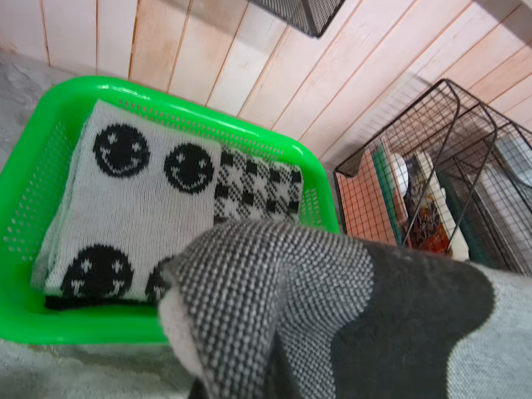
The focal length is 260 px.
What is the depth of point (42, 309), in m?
0.227
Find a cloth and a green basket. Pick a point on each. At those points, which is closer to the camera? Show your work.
Cloth: pixel (151, 180), depth ≈ 32.0 cm
Green basket: pixel (2, 301), depth ≈ 18.7 cm
Comparison: 18.7 < 32.0
Answer: green basket
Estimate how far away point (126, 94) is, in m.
0.321
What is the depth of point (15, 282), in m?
0.219
